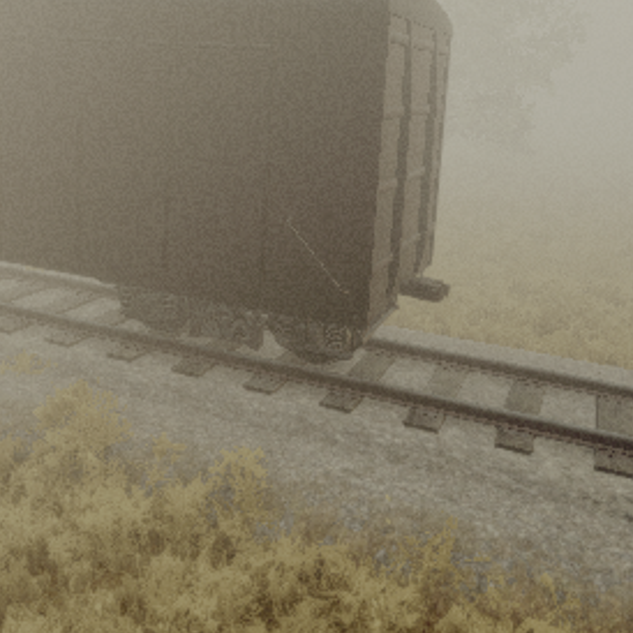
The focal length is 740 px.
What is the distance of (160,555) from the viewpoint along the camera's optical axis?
7.21 metres

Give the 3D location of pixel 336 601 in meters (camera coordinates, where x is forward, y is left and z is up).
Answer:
(7.18, -0.17, -2.44)

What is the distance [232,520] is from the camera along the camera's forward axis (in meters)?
7.46

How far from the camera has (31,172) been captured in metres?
9.64

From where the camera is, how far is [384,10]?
7.34 metres

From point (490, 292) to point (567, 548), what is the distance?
28.1ft

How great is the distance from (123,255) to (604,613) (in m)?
6.42

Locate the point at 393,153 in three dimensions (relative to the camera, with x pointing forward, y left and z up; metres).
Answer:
(8.60, -0.92, 1.97)

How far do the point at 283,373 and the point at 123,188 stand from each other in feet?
10.3

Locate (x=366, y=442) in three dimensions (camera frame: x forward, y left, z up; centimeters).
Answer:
(868, -55, -132)

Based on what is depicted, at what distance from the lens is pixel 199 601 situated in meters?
6.35

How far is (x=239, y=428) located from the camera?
352 inches

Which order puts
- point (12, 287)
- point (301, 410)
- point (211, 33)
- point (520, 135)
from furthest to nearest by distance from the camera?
1. point (520, 135)
2. point (12, 287)
3. point (301, 410)
4. point (211, 33)

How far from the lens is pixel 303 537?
24.8ft

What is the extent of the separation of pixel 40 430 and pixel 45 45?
4.74 metres

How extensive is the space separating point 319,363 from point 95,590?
12.5ft

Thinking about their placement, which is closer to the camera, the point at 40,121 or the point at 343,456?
the point at 343,456

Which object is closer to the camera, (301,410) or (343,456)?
(343,456)

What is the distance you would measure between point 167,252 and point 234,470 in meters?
2.89

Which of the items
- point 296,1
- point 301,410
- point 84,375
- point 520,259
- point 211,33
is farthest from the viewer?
point 520,259

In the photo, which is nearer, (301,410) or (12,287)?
(301,410)

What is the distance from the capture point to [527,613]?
6.87m

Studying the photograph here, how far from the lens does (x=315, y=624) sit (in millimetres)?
6375
